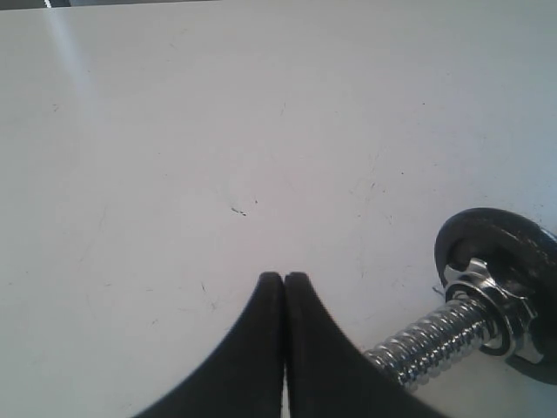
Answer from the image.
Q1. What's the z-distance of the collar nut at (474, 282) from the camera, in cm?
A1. 20.2 cm, roughly.

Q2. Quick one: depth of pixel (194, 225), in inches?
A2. Approximately 12.1 in.

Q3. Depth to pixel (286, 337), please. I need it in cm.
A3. It's about 9.2 cm away.

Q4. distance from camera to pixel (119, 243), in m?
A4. Roughly 0.297 m from the viewpoint.

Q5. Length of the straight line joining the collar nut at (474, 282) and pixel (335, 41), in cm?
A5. Around 41.9 cm, point to point.

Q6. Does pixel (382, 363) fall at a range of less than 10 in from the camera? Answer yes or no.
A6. yes

